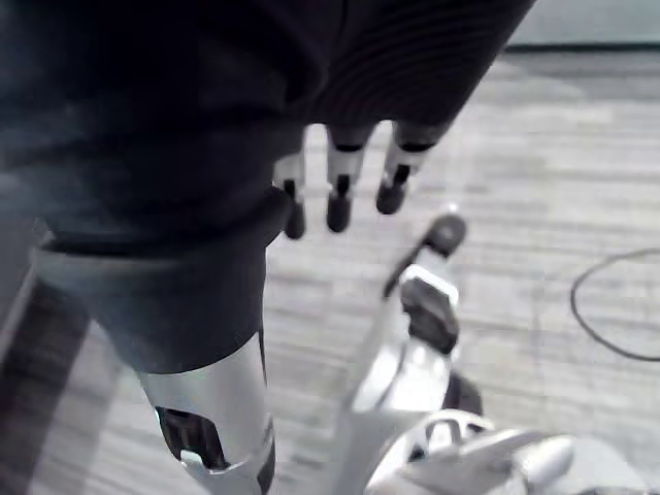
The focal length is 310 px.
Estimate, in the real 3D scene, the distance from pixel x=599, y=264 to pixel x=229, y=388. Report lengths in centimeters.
About 69 cm.
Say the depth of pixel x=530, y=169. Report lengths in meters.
About 0.63 m.
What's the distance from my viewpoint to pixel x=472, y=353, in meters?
About 0.55 m.
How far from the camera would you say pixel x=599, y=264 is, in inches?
About 21 in.
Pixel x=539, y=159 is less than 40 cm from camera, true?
Nope.
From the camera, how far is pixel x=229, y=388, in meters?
About 0.08 m.
